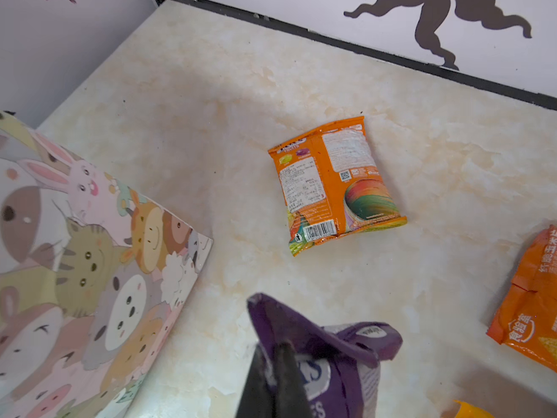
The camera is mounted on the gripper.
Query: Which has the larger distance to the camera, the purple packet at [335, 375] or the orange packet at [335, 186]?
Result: orange packet
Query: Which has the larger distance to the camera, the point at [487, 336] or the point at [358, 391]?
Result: point at [487, 336]
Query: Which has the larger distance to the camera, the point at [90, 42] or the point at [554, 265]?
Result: point at [90, 42]
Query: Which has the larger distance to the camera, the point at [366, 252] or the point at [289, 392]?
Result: point at [366, 252]
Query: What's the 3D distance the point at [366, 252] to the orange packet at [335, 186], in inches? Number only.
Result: 3.1
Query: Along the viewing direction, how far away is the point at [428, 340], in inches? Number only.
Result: 11.3
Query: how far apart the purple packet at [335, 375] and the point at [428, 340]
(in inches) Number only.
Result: 9.5
